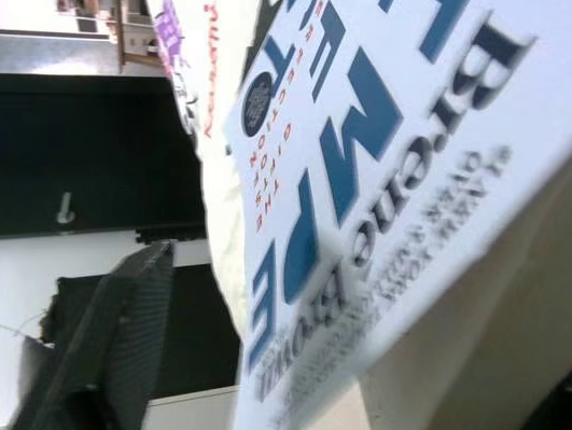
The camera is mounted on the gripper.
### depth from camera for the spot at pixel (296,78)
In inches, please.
~6.2 inches

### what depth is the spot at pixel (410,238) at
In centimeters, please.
~7.5 centimeters

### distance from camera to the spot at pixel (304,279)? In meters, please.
~0.106 meters

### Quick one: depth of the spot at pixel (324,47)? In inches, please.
~5.5 inches

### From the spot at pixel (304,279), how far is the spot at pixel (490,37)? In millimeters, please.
~63 millimeters

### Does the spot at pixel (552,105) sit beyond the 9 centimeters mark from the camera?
No

